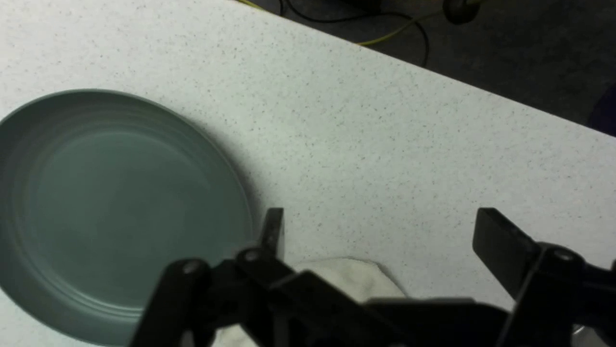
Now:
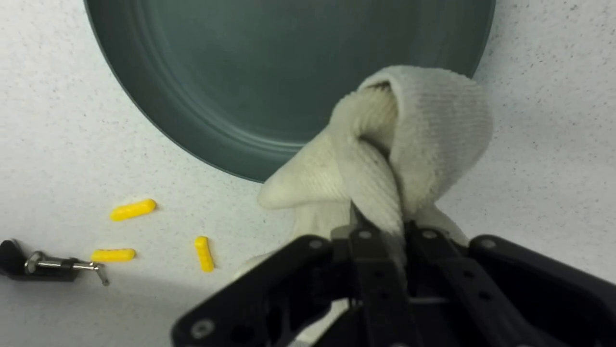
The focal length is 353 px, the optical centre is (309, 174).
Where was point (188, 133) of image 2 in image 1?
[33, 298]
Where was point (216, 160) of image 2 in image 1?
[55, 322]
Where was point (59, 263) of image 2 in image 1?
out of view
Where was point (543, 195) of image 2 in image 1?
out of view
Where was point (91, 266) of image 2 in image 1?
out of view
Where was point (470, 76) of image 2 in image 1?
hidden
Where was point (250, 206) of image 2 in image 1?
out of view
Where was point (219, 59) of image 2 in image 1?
[72, 239]
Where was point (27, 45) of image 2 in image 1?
out of view
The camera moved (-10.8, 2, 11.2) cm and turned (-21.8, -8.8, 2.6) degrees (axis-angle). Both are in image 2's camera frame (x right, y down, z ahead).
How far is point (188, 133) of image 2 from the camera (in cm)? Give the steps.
Match in image 1: (33, 298)
Lens distortion: small
Corrected for the turn = (33, 298) rotated by (21.8, 8.8, -2.6) degrees = (126, 163)
Disparity in x = 126 - 188 = -62 px
Pixels from centre = 126 - 309 = -183 px
Depth = (focal length * move right - pixels from centre * move ahead) / disparity = (353 * (-10.8) - (-183) * 11.2) / (-62) = (-3812.4 - (-2049.6)) / (-62) = -1762.8 / (-62) = 28.4 cm
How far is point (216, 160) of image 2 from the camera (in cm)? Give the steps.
Match in image 1: (55, 322)
Lens distortion: small
Corrected for the turn = (55, 322) rotated by (21.8, 8.8, -2.6) degrees = (148, 182)
Disparity in x = 148 - 216 = -68 px
Pixels from centre = 148 - 309 = -161 px
Depth = (focal length * move right - pixels from centre * move ahead) / disparity = (353 * (-10.8) - (-161) * 11.2) / (-68) = (-3812.4 - (-1803.2)) / (-68) = -2009.2 / (-68) = 29.5 cm
